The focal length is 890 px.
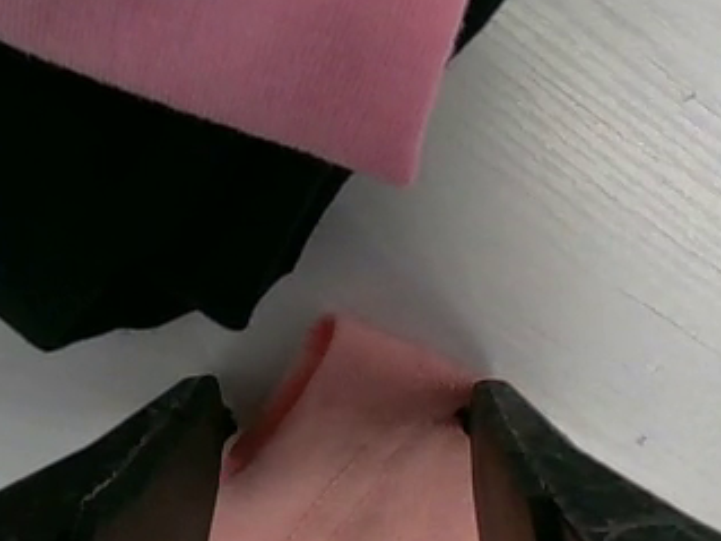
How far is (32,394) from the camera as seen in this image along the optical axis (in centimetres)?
15.2

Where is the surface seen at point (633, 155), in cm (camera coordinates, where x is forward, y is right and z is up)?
(13.9, 4.3, 1.8)

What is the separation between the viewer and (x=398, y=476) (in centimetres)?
15.5

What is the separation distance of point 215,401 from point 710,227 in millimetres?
86

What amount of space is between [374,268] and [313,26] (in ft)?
0.207

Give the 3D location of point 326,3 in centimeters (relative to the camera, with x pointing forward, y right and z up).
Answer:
(8.5, -0.3, 2.5)

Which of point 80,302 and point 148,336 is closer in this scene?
point 80,302

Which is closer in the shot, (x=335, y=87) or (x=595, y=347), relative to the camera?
(x=335, y=87)

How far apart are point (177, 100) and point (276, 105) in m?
0.011

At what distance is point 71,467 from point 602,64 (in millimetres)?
94

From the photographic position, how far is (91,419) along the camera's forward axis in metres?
0.153

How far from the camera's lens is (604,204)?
0.465ft

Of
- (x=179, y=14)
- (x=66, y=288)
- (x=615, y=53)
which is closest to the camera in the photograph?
(x=179, y=14)

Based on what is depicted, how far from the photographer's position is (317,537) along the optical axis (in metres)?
0.159

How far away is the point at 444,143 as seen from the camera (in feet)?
0.454

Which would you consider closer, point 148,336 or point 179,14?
point 179,14

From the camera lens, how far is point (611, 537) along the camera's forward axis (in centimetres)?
8.0

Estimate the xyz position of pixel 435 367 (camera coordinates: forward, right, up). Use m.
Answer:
(0.149, 0.013, -0.016)

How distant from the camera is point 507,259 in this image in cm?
14.5

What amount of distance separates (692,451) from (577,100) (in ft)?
0.220

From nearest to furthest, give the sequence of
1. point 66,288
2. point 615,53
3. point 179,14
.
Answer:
point 179,14 < point 66,288 < point 615,53

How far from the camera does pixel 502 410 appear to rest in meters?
0.123
